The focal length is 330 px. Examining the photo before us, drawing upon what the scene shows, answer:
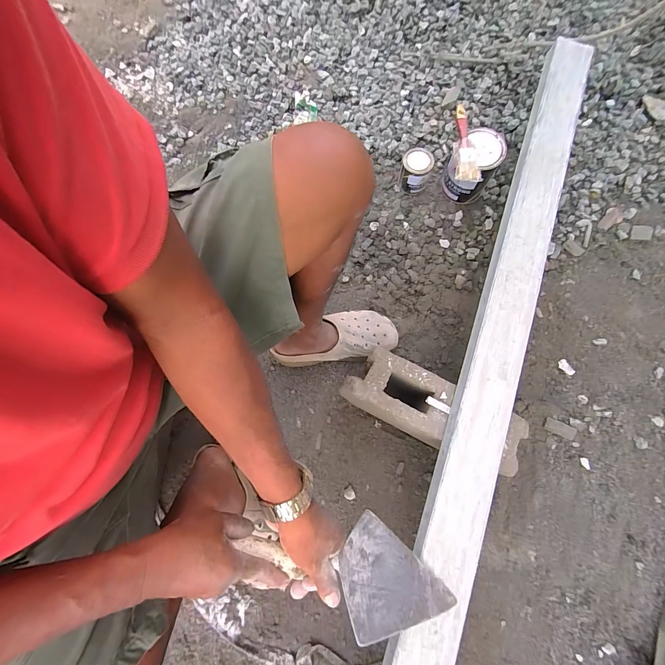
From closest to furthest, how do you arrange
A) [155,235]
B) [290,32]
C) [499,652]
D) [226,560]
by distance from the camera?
1. [155,235]
2. [226,560]
3. [499,652]
4. [290,32]

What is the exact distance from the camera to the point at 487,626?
0.619 metres

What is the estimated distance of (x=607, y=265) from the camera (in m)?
0.809

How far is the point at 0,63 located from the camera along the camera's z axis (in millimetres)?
126

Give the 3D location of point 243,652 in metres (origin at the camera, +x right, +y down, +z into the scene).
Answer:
(-0.163, 0.584, 0.608)

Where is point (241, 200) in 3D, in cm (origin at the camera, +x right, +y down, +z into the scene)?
(-9.4, -13.7, 34.6)

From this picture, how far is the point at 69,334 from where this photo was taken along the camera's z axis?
19.4cm

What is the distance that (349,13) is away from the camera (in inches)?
41.91

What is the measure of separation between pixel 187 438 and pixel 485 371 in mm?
591

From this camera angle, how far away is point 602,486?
0.665m

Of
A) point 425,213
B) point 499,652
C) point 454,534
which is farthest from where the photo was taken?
point 425,213

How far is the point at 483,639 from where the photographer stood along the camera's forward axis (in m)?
0.614

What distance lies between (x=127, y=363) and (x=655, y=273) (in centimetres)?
108.7

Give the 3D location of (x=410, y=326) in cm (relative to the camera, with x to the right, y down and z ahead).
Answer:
(18.6, -1.5, 79.4)

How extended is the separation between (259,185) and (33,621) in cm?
41.7

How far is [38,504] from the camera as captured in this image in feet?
0.799

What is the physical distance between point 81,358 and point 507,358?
53.7cm

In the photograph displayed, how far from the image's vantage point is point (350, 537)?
40.7cm

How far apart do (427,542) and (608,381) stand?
1.897 feet

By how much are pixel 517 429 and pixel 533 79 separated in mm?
966

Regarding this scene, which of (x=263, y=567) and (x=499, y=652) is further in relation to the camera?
(x=499, y=652)

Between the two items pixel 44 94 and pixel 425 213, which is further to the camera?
pixel 425 213
